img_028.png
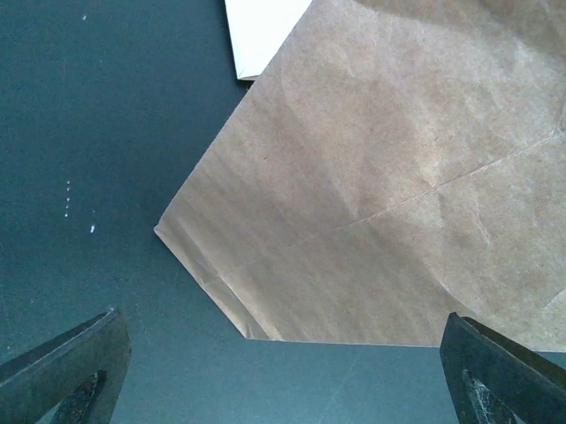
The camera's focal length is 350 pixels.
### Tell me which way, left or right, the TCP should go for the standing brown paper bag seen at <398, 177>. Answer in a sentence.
It's right for the standing brown paper bag seen at <398, 177>.

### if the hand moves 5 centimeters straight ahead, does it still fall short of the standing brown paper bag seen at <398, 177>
No

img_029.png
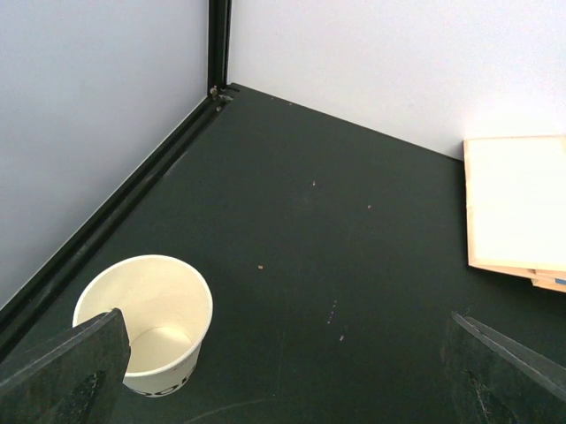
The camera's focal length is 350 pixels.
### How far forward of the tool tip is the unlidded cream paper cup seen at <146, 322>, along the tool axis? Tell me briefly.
16.2 centimeters ahead.

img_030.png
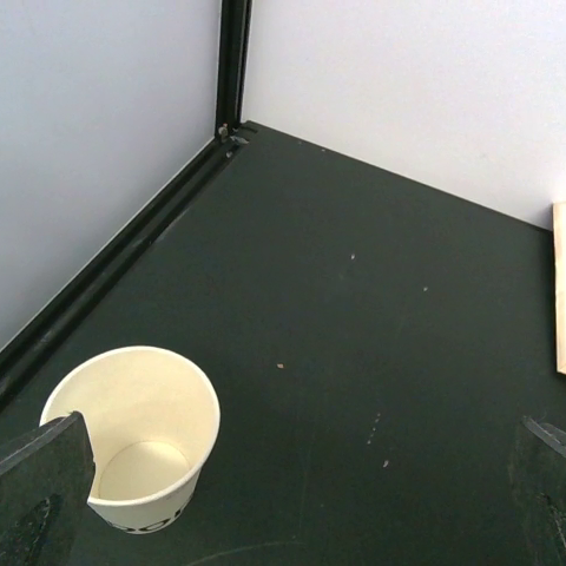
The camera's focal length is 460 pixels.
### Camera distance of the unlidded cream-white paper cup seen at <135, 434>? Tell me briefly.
Roughly 31.7 centimeters.

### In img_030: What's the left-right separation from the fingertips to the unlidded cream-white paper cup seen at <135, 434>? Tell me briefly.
Around 11.6 centimeters left.

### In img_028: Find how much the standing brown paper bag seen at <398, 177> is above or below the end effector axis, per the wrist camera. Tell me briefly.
3.7 centimeters up in the wrist view.

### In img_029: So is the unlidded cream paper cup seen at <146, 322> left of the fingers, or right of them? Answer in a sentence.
The answer is left.

